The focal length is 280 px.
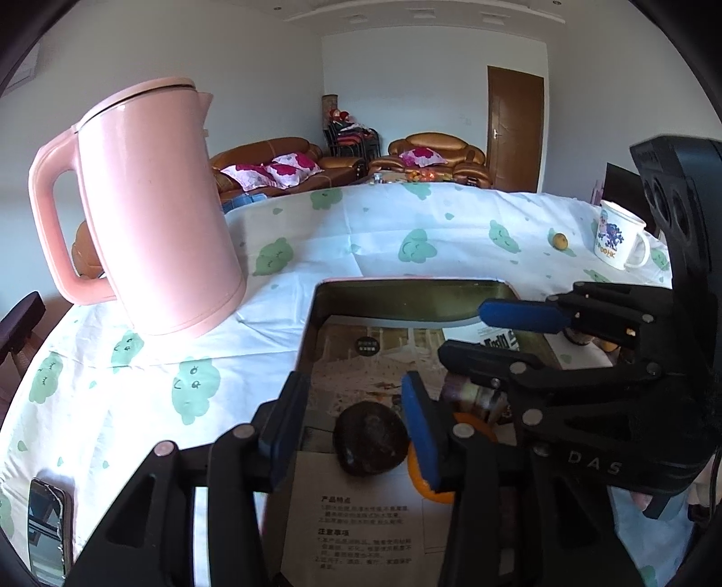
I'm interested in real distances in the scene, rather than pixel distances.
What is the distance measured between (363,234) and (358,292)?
15.3 centimetres

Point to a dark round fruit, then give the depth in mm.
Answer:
(370, 444), 121 mm

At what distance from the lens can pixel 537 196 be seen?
38.8 cm

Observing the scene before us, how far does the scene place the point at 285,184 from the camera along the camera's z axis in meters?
2.29

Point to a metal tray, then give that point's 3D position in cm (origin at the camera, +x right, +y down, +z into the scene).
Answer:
(397, 296), at (3.4, -0.9, 20.8)

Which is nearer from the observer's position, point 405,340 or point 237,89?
point 405,340

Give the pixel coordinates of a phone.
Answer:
(45,528)

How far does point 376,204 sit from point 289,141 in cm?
329.4

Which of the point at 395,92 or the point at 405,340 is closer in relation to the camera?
the point at 405,340

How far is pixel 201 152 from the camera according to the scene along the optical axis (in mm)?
182

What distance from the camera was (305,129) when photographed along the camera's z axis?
3.41 metres

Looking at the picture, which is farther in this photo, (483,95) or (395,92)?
(395,92)

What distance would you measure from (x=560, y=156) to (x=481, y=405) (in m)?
4.07

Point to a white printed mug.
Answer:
(621, 237)

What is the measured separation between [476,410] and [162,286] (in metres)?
0.24

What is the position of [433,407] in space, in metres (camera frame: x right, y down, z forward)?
(0.028, 0.034, 0.089)

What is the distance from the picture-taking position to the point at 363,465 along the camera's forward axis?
0.385 ft

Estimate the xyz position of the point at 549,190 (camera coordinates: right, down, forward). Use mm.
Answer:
(2816, -1691, 2940)

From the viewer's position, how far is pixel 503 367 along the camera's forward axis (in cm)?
10.4

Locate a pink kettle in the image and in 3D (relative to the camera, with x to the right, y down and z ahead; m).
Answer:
(153, 216), at (-0.153, -0.070, 0.162)

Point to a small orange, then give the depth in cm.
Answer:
(560, 240), 33.8 cm

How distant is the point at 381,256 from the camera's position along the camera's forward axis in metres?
0.32

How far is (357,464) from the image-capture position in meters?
0.12
